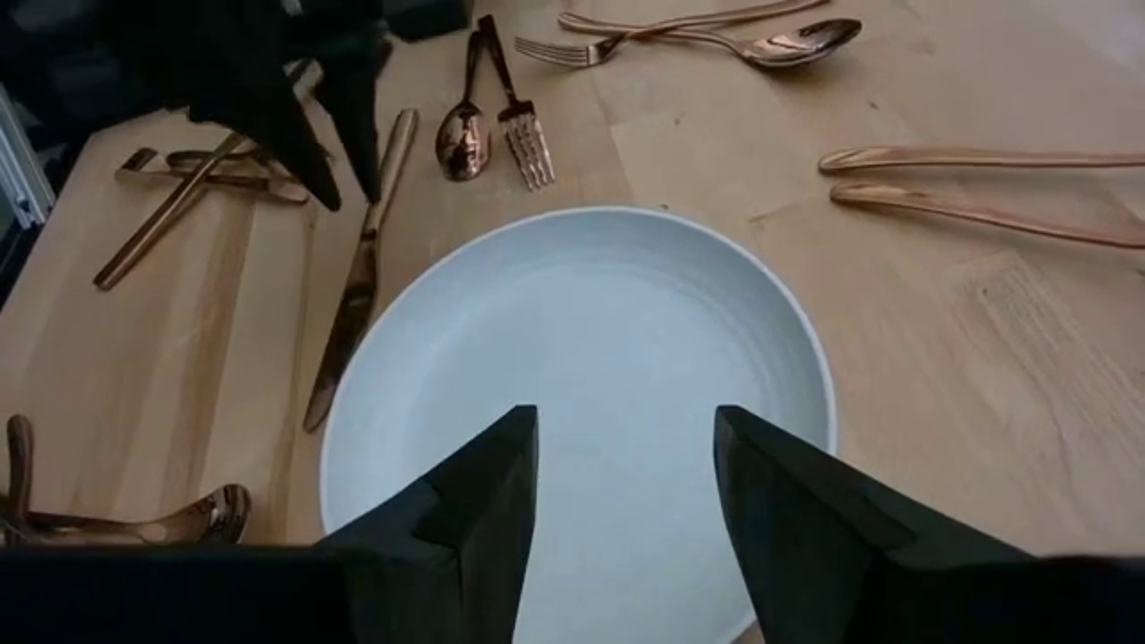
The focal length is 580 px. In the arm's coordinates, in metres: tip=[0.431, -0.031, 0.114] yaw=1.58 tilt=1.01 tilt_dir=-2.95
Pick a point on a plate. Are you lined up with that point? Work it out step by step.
Plate: pixel (573, 383)
Spot straight below the gripper: (694, 566)
Offset right in the picture ≈ -0.042 m
Offset up in the picture ≈ 0.076 m
Picture right, in the arm's axes = (cos(yaw), sin(yaw)) = (cos(1.58), sin(1.58)) = (-0.009, 1.000)
Picture up, in the arm's axes = (-sin(yaw), cos(yaw)) = (-1.000, -0.009)
Move = offset right * picture right + offset up * picture up = -0.042 * (-0.009, 1.000) + 0.076 * (-1.000, -0.009) = (-0.076, -0.043) m
Target = tip + move = (0.431, -0.031) + (-0.076, -0.043) = (0.355, -0.074) m
Length of the move = sqrt((-0.076)^2 + (-0.043)^2) = 0.087 m
Lined up (within 0.02 m)? 0.087 >= 0.02, so no
